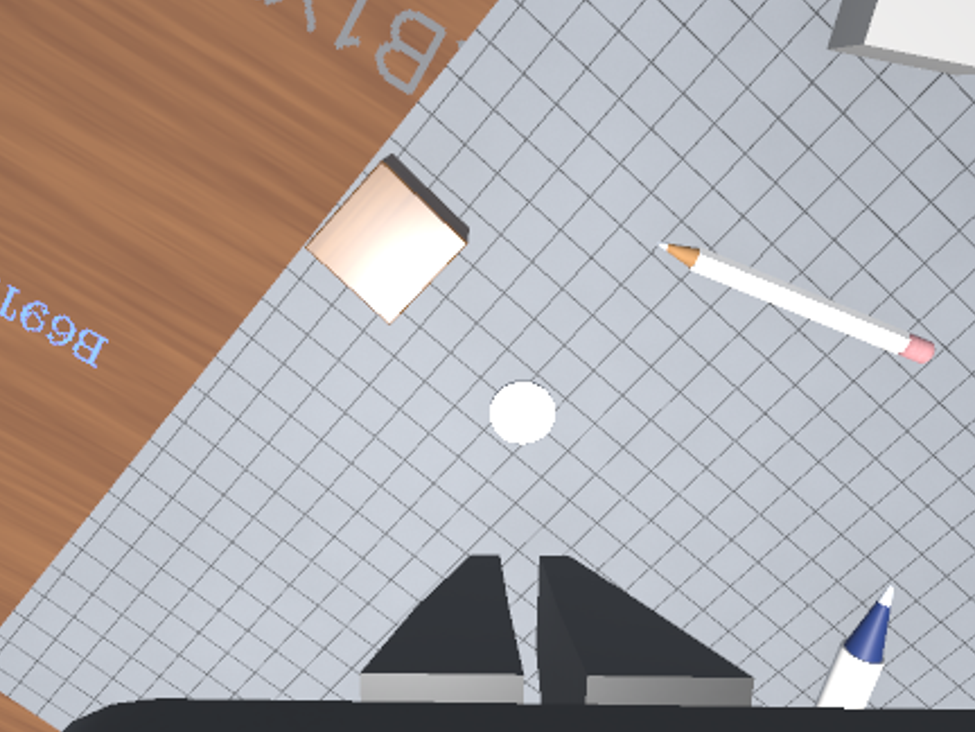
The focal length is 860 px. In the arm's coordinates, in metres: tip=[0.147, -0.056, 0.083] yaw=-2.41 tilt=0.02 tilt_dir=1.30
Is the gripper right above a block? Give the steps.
Block: pixel (389, 238)
Spot straight below the gripper: (497, 363)
Gap right in the image ≈ -0.030 m
Gap up in the image ≈ 0.044 m
Image right, in the arm's axes = (cos(yaw), sin(yaw)) = (cos(-2.41), sin(-2.41)) = (-0.744, -0.668)
Image up, in the arm's axes = (-sin(yaw), cos(yaw)) = (0.668, -0.744)
Move = gap right · image right + gap up · image up = -0.030 · (-0.744, -0.668) + 0.044 · (0.668, -0.744) = (0.052, -0.013) m
Goal = tip + move = (0.147, -0.056) + (0.052, -0.013) = (0.199, -0.069) m
Length of the move = √(0.052² + (-0.013)²) = 0.054 m
Lined up (within 0.02 m)? 0.054 ≥ 0.02, so no
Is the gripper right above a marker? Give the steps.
Marker: pixel (858, 660)
Spot straight below the gripper: (497, 363)
Gap right in the image ≈ 0.121 m
Gap up in the image ≈ -0.098 m
Image right, in the arm's axes = (cos(yaw), sin(yaw)) = (cos(-2.41), sin(-2.41)) = (-0.744, -0.668)
Image up, in the arm's axes = (-sin(yaw), cos(yaw)) = (0.668, -0.744)
Move = gap right · image right + gap up · image up = 0.121 · (-0.744, -0.668) + (-0.098) · (0.668, -0.744) = (-0.155, -0.008) m
Goal = tip + move = (0.147, -0.056) + (-0.155, -0.008) = (-0.008, -0.064) m
Length of the move = √((-0.155)² + (-0.008)²) = 0.155 m
Lined up (within 0.02 m)? 0.155 ≥ 0.02, so no
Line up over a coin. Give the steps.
Coin: pixel (522, 412)
Spot straight below the gripper: (497, 363)
Gap right in the image ≈ 0.008 m
Gap up in the image ≈ -0.015 m
Image right, in the arm's axes = (cos(yaw), sin(yaw)) = (cos(-2.41), sin(-2.41)) = (-0.744, -0.668)
Image up, in the arm's axes = (-sin(yaw), cos(yaw)) = (0.668, -0.744)
Move = gap right · image right + gap up · image up = 0.008 · (-0.744, -0.668) + (-0.015) · (0.668, -0.744) = (-0.016, 0.006) m
Goal = tip + move = (0.147, -0.056) + (-0.016, 0.006) = (0.131, -0.050) m
Length of the move = √((-0.016)² + 0.006²) = 0.017 m
Lined up already (within 0.02 m)? 0.017 < 0.02, so yes
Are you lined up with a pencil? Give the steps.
Pencil: pixel (802, 301)
Spot straight below the gripper: (497, 363)
Gap right in the image ≈ 0.089 m
Gap up in the image ≈ 0.022 m
Image right, in the arm's axes = (cos(yaw), sin(yaw)) = (cos(-2.41), sin(-2.41)) = (-0.744, -0.668)
Image up, in the arm's axes = (-sin(yaw), cos(yaw)) = (0.668, -0.744)
Move = gap right · image right + gap up · image up = 0.089 · (-0.744, -0.668) + 0.022 · (0.668, -0.744) = (-0.052, -0.076) m
Goal = tip + move = (0.147, -0.056) + (-0.052, -0.076) = (0.095, -0.132) m
Length of the move = √((-0.052)² + (-0.076)²) = 0.092 m
Lined up (within 0.02 m)? 0.092 ≥ 0.02, so no
